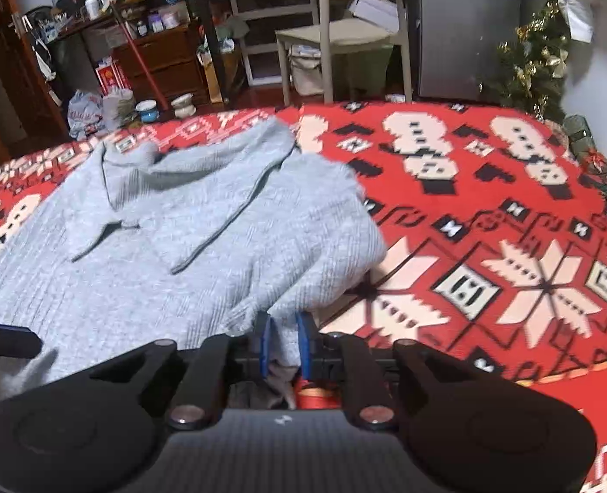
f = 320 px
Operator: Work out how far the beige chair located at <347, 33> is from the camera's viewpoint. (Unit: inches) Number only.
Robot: 34.5
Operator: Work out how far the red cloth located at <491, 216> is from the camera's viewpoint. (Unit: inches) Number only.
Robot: 8.6
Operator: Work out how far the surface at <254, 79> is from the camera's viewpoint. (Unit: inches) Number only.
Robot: 66.7
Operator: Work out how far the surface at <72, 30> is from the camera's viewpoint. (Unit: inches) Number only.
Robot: 49.4
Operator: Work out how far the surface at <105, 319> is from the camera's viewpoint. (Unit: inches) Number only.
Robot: 7.4
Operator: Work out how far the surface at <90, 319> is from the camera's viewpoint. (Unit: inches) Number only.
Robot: 7.5
